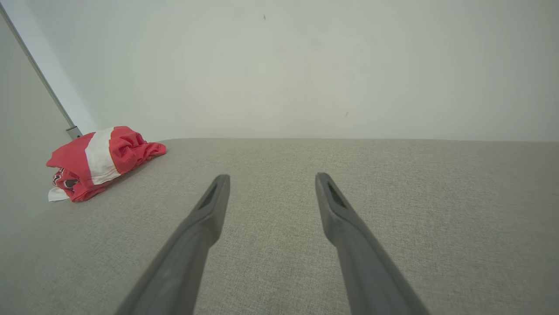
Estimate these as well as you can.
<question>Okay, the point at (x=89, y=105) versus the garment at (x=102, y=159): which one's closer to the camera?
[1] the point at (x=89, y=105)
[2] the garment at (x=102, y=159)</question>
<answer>2</answer>
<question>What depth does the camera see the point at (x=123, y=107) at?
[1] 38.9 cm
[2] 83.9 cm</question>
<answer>2</answer>
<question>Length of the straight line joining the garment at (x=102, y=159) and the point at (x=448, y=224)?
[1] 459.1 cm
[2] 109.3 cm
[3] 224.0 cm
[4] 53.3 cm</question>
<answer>4</answer>
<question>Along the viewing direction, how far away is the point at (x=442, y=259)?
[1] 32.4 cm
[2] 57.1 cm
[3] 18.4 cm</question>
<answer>3</answer>
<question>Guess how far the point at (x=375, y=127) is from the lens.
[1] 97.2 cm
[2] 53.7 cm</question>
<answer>2</answer>
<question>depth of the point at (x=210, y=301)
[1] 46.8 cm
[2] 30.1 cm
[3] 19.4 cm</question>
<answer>3</answer>
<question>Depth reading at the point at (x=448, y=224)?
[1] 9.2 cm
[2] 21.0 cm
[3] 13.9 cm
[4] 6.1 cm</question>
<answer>2</answer>
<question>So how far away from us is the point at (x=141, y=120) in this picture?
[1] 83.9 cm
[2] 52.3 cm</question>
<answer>1</answer>
